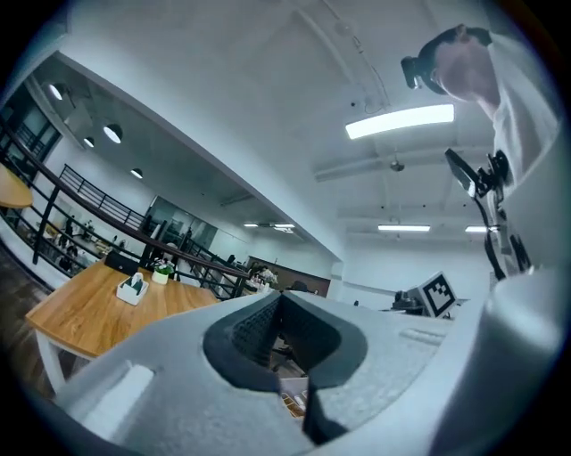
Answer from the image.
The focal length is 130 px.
Of the pair the spot at [346, 197] and the spot at [379, 164], the one farther out is the spot at [346, 197].
The spot at [369, 200] lies at a distance from the spot at [346, 197] of about 2.1 ft.
Measured from the camera, the farther of the spot at [369, 200] and the spot at [266, 280] is the spot at [369, 200].
The distance of the spot at [307, 119] from the spot at [201, 137] is about 6.0 ft.
Measured from the camera, the spot at [378, 235] is 13.2 ft away.
